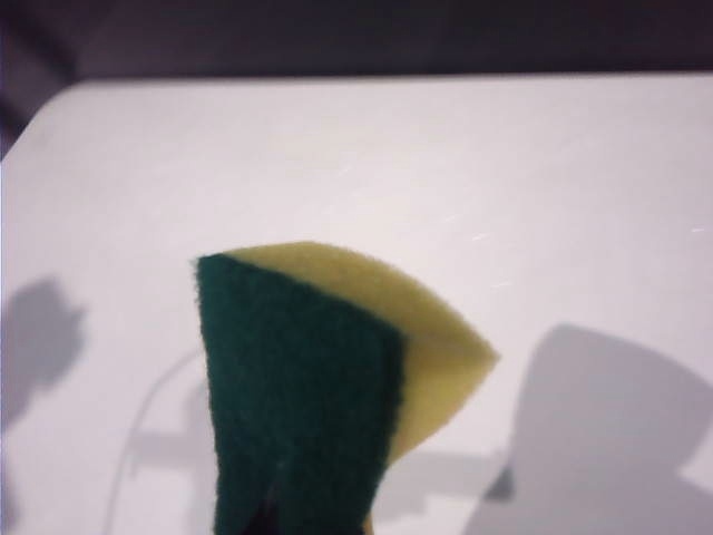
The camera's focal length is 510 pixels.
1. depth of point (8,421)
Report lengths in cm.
~33.7 centimetres
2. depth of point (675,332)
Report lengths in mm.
~247 millimetres
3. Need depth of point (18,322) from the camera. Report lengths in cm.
~38.0 centimetres
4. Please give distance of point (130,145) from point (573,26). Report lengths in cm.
~36.5 centimetres
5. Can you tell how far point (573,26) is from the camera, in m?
~0.323 metres
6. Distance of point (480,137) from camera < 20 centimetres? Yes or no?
No
